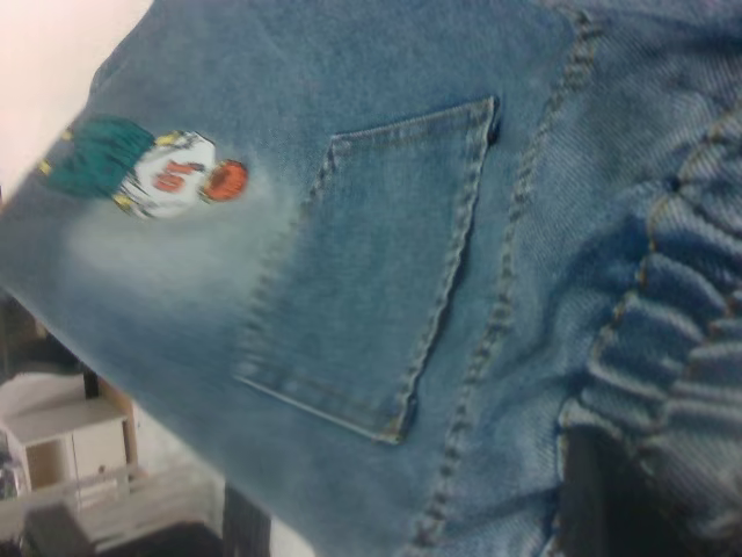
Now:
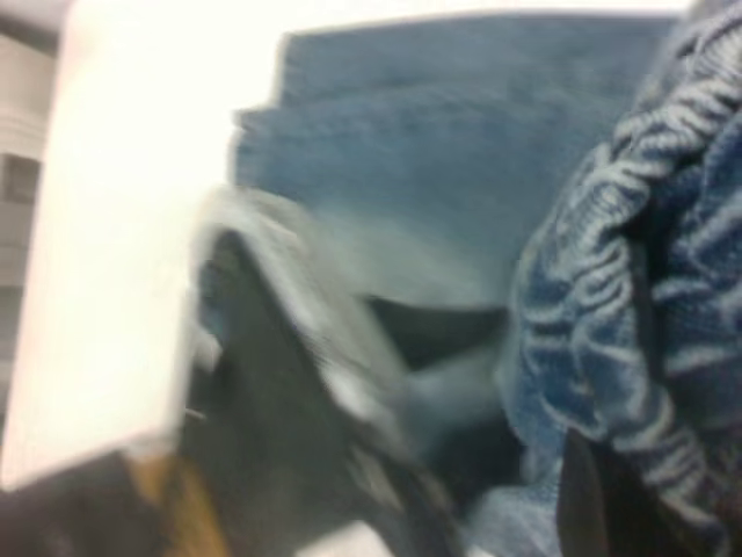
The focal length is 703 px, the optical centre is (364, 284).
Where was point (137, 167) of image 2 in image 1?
out of view
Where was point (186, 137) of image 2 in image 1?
out of view
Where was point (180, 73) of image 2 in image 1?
out of view
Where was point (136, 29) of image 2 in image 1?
out of view
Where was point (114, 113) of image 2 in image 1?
out of view
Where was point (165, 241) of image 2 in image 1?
out of view
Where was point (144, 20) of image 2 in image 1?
out of view
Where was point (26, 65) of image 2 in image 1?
out of view
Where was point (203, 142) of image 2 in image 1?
out of view
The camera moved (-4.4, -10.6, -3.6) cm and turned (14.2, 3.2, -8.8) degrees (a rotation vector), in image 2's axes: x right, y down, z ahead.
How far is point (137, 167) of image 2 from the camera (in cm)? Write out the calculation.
Same point in image 1: out of view, so can't triangulate
Estimated depth ≈ 68.0 cm
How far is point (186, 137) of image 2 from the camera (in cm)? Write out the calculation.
Same point in image 1: out of view, so can't triangulate
Estimated depth ≈ 60.6 cm
